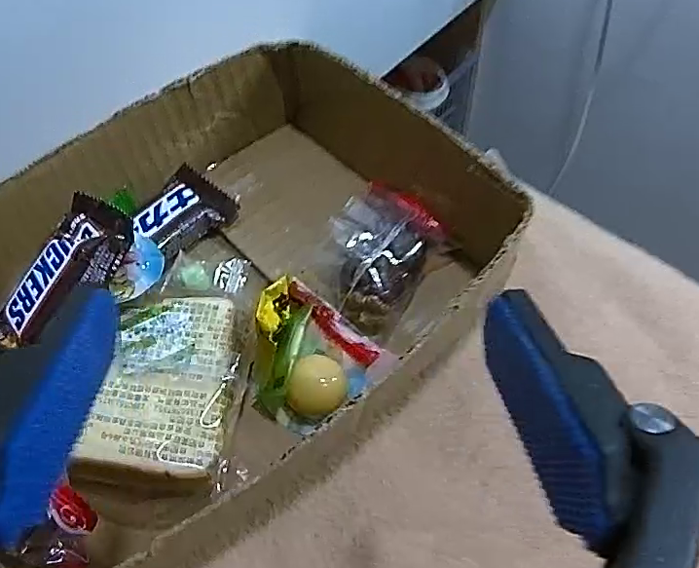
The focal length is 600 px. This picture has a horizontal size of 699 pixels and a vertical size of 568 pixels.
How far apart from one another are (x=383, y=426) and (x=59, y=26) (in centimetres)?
24.9

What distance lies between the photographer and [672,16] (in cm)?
54.9

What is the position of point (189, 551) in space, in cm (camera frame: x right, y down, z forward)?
(-5.5, 10.2, 20.2)

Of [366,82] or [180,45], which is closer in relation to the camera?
[366,82]

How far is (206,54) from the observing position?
361mm

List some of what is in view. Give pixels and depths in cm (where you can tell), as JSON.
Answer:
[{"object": "yellow packet", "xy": [279, 318], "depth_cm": 24.4}, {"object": "yellow ball", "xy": [318, 381], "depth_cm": 23.5}, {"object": "cardboard box", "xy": [485, 262]}, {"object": "flat cracker pack", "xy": [164, 399], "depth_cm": 21.2}]

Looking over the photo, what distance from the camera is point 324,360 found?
240mm

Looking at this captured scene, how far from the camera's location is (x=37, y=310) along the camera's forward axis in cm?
19.9

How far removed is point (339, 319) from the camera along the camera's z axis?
0.254 metres

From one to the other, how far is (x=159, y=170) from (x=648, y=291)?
0.257 meters

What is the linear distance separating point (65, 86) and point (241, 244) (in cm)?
13.3

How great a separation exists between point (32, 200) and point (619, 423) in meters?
0.257

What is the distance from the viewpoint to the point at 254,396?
0.252 meters

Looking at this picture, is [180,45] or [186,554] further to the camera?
[180,45]

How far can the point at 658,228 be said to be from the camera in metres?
0.764

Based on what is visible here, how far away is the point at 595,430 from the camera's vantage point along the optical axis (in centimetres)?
8.2

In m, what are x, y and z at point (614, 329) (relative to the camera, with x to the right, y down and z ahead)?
(0.126, 0.027, 0.268)
